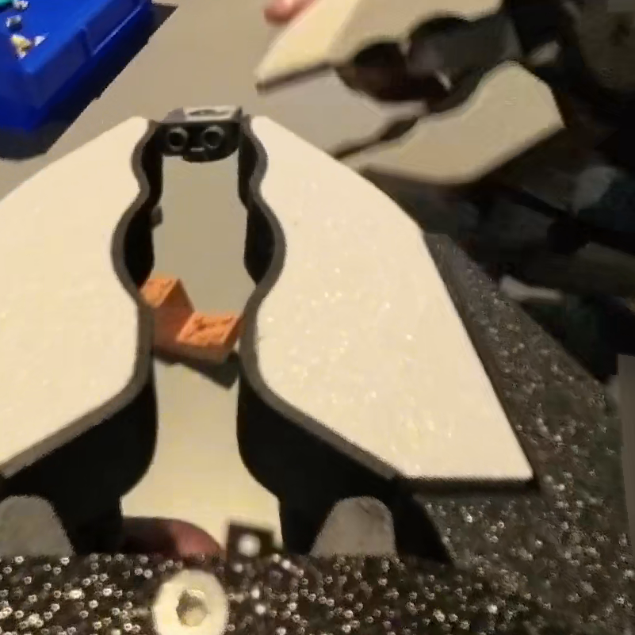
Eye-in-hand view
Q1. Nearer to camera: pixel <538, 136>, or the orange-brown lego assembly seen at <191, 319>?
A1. pixel <538, 136>

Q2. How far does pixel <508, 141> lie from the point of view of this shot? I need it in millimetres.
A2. 210 millimetres

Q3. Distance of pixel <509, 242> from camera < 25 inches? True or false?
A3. true

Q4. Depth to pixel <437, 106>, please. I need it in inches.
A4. 8.0 inches

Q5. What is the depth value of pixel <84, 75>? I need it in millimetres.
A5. 392 millimetres

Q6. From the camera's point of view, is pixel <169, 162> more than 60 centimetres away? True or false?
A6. false

